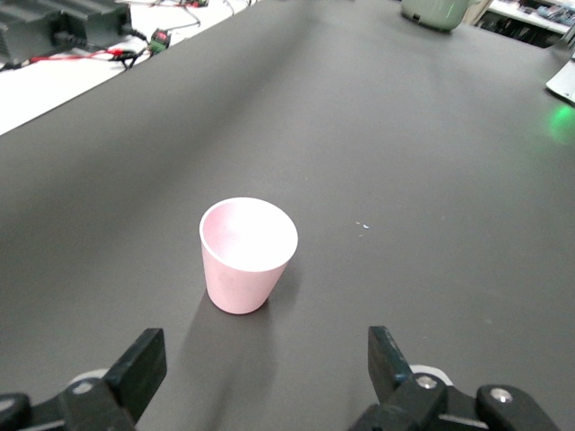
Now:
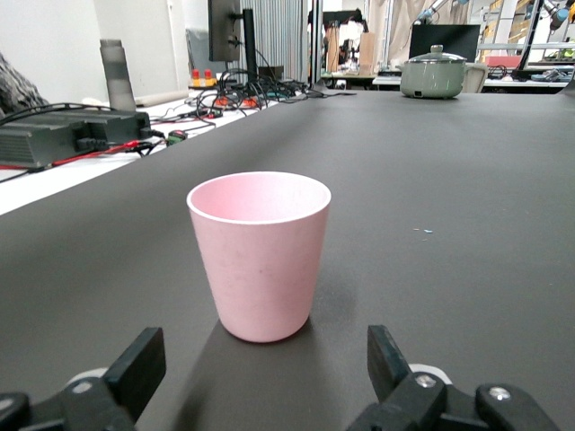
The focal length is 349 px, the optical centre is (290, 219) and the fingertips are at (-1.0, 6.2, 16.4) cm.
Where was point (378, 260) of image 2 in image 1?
[322, 251]
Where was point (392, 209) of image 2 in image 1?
[345, 196]
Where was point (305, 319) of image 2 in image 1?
[264, 300]
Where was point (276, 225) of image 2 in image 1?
[259, 272]
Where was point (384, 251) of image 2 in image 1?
[329, 243]
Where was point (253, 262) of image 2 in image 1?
[240, 283]
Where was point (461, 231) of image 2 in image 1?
[389, 231]
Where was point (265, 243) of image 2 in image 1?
[250, 278]
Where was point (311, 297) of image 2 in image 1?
[271, 290]
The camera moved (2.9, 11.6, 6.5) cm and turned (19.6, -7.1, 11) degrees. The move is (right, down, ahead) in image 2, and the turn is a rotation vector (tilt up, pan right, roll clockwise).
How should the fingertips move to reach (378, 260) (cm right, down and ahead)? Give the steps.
In image 1: (322, 251)
Lens distortion: small
Without the rotation = (322, 251) rotated by (-19.6, 7.1, -11) degrees = (390, 370)
Disparity in y = 370 - 260 = 110 px
Pixels from centre = 370 - 219 = 151 px
Depth = (focal length · move down - pixels from centre · move ahead) / disparity = (349 · 11.6 - 151 · 6.5) / 110 = (4048.4 - 981.5) / 110 = 3066.9 / 110 = 27.9 cm
Right of the camera = (x - centre x) · depth / focal length = (378 - 290) · 27.9 / 349 = 7.0 cm
Down from the camera = (y - centre y) · depth / focal length = (260 - 219) · 27.9 / 349 = 3.3 cm
Offset = (right, down, depth) - fingertips = (7.0, 3.3, 27.9) - (-1.0, 6.2, 16.4) = (8.0, -2.9, 11.5) cm
Is that point where the fingertips would close? no
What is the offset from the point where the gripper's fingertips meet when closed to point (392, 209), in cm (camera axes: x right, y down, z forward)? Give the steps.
In image 1: (345, 196)
Lens distortion: small
Without the rotation = (345, 196) rotated by (-19.6, 7.1, -11) degrees = (399, 303)
Disparity in y = 303 - 209 = 94 px
Pixels from centre = 303 - 219 = 84 px
Depth = (focal length · move down - pixels from centre · move ahead) / disparity = (349 · 11.6 - 84 · 6.5) / 94 = (4048.4 - 546) / 94 = 3502.4 / 94 = 37.3 cm
Right of the camera = (x - centre x) · depth / focal length = (392 - 290) · 37.3 / 349 = 10.9 cm
Down from the camera = (y - centre y) · depth / focal length = (209 - 219) · 37.3 / 349 = -1.1 cm
Offset = (right, down, depth) - fingertips = (10.9, -1.1, 37.3) - (-1.0, 6.2, 16.4) = (11.9, -7.3, 20.9) cm
Is that point where the fingertips would close? no
